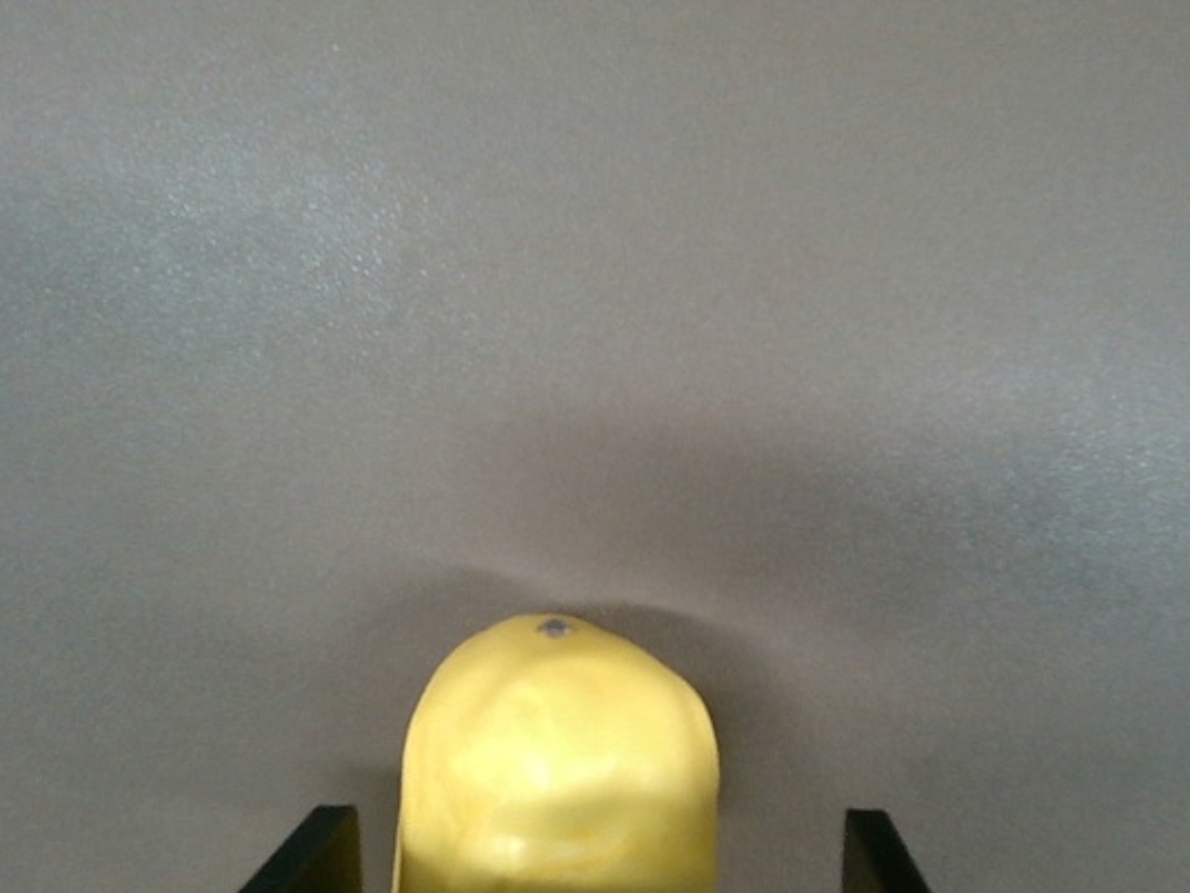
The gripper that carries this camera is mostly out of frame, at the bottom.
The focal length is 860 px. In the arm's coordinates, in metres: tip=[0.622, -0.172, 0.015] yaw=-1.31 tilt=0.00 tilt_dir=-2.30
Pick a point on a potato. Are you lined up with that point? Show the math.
Potato: pixel (556, 845)
Where the gripper would land: (603, 868)
Gap right in the image ≈ -0.005 m
Gap up in the image ≈ 0.021 m
Image right, in the arm's axes = (cos(yaw), sin(yaw)) = (cos(-1.31), sin(-1.31)) = (0.258, -0.966)
Image up, in the arm's axes = (-sin(yaw), cos(yaw)) = (0.966, 0.258)
Move = gap right · image right + gap up · image up = -0.005 · (0.258, -0.966) + 0.021 · (0.966, 0.258) = (0.019, 0.010) m
Target = tip + move = (0.622, -0.172) + (0.019, 0.010) = (0.641, -0.162) m
Length of the move = √(0.019² + 0.010²) = 0.021 m
Lined up (within 0.02 m)? 0.021 ≥ 0.02, so no
